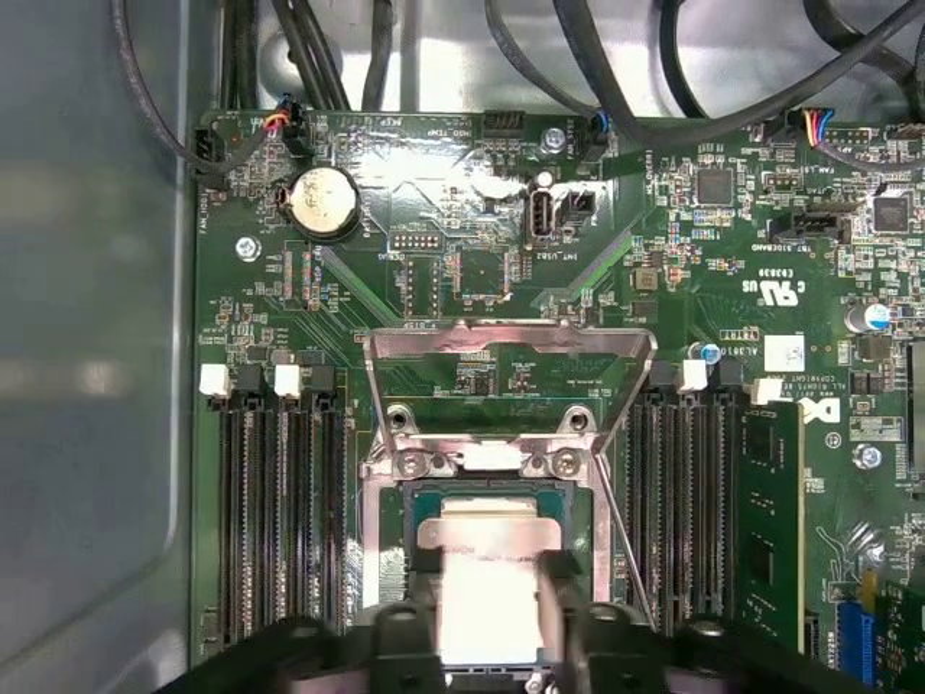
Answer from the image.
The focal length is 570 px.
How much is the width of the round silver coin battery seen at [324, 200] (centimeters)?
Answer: 2.4 cm.
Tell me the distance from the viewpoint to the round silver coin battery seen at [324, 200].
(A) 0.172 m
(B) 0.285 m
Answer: A
